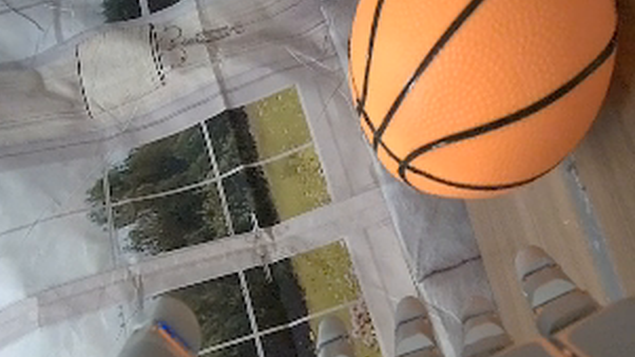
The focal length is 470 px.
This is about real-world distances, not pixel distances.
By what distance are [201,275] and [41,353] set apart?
178mm

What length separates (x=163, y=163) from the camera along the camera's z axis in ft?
1.99

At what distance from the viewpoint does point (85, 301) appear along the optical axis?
0.51 metres

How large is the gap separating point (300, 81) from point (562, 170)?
39.6cm

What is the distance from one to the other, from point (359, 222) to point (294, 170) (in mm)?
102

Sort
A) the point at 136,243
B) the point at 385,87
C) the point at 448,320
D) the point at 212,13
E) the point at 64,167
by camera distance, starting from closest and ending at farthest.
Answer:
the point at 385,87 → the point at 448,320 → the point at 136,243 → the point at 64,167 → the point at 212,13

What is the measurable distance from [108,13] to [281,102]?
30.0 cm

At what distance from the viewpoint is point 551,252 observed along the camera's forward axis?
0.32m

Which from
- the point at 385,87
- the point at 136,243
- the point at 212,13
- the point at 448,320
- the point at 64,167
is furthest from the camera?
the point at 212,13

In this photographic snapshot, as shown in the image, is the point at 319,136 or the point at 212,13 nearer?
the point at 319,136

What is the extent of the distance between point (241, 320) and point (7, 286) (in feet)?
0.85

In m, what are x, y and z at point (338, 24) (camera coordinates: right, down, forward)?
(0.030, -0.180, 0.653)

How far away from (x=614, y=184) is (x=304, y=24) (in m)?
0.50

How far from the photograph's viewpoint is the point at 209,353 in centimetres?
48.3

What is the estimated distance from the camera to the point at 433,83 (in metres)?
0.18

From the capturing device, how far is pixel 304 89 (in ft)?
2.03

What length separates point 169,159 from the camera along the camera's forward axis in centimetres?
60.9

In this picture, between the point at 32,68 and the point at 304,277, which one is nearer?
the point at 304,277

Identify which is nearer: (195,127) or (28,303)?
(28,303)

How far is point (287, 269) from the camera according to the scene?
1.755 feet

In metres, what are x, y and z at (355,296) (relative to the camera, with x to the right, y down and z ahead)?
(0.043, 0.124, 0.516)

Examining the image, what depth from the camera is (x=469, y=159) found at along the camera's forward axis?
0.611 feet

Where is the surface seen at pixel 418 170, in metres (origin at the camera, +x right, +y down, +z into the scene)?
(0.044, -0.002, 0.202)
